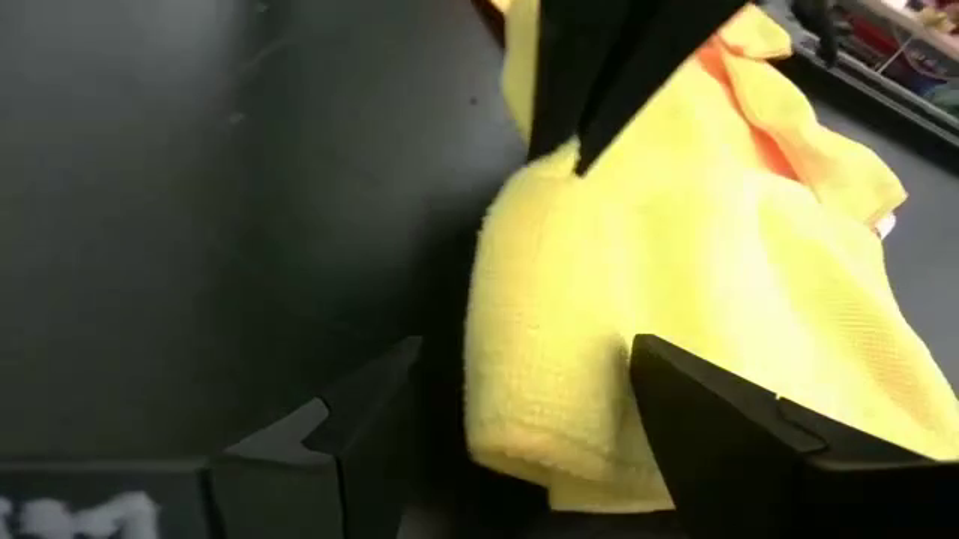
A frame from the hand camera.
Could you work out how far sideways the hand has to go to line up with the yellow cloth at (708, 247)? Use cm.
Roughly 5.9 cm right for the yellow cloth at (708, 247).
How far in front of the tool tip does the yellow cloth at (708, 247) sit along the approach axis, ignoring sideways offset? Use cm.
4.6 cm in the pointing direction.
